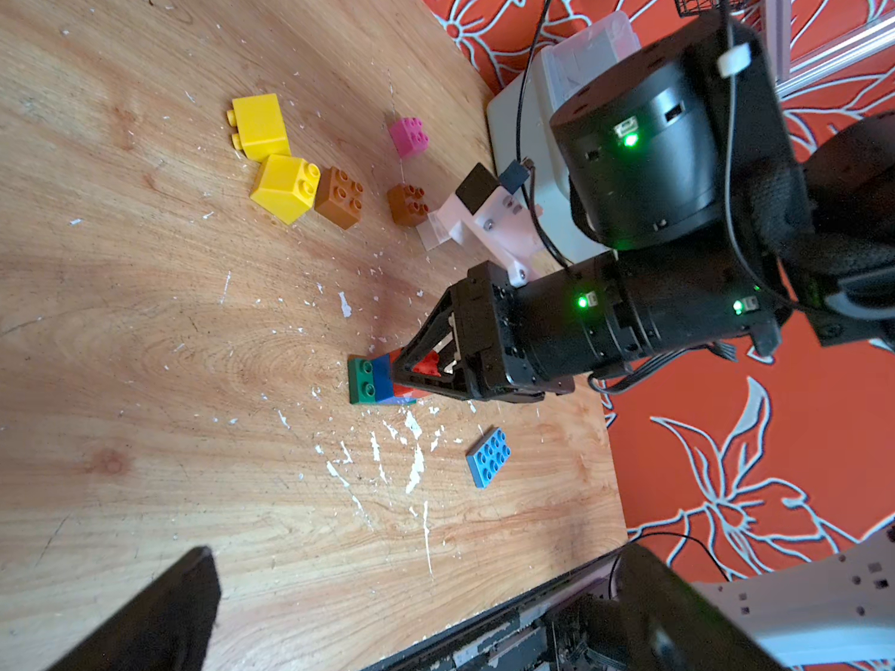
forward fingertip travel left to the pink brick at (409,135) - 398mm
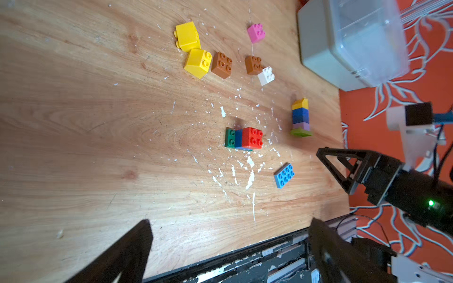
forward fingertip travel left to the yellow brick at (197,64) - 208mm
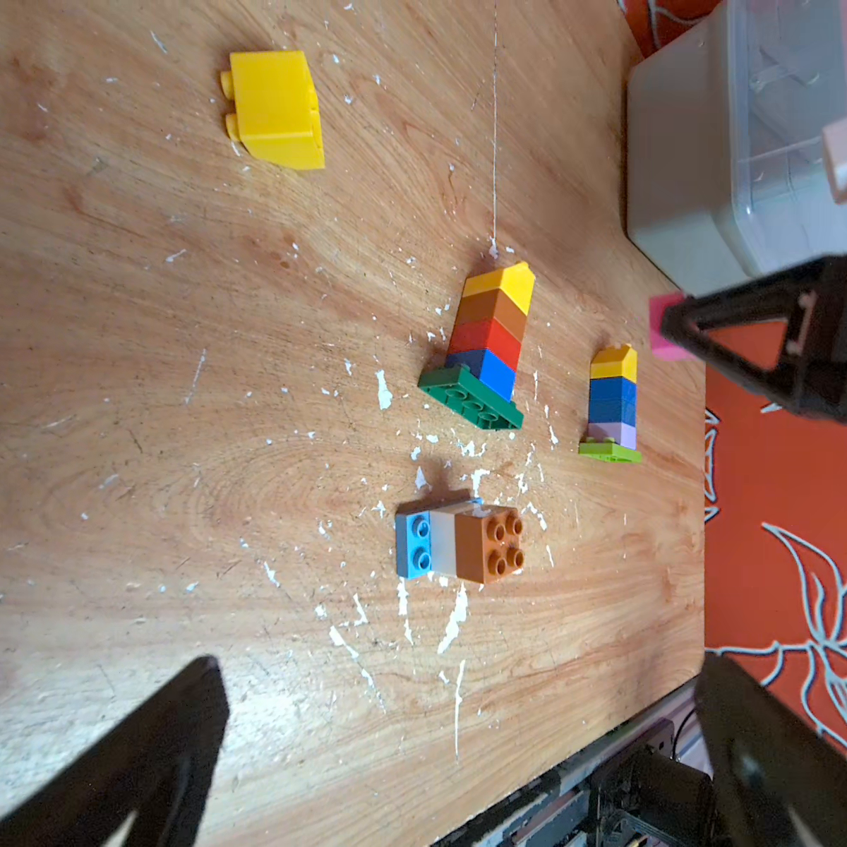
forward fingertip travel left to the yellow brick at (512,277) - 237mm
